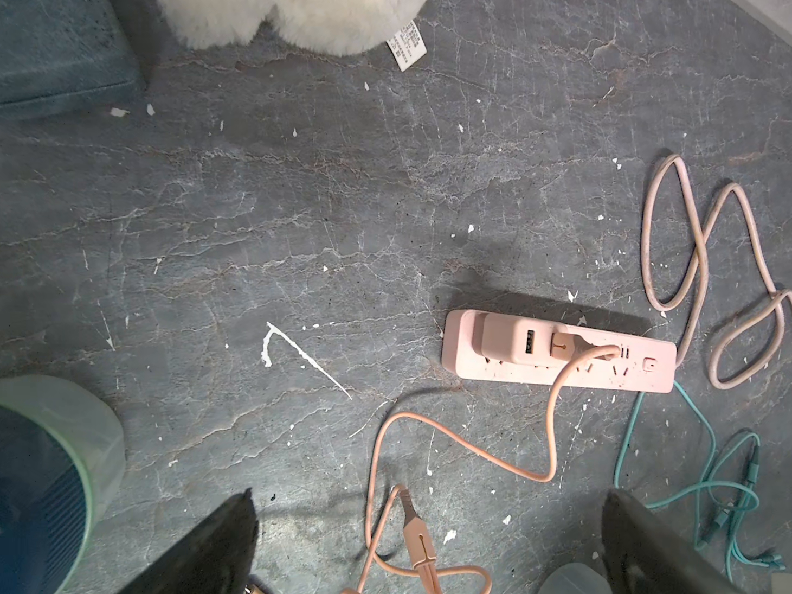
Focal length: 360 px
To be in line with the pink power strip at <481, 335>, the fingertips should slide 35 mm right.
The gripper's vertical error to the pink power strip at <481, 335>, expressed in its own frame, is 32 mm down.
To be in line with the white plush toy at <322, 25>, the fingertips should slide 59 mm left.
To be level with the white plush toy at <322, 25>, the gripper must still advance 189 mm.
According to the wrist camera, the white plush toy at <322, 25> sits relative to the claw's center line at 130 mm up.
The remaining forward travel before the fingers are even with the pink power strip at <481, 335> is 143 mm.
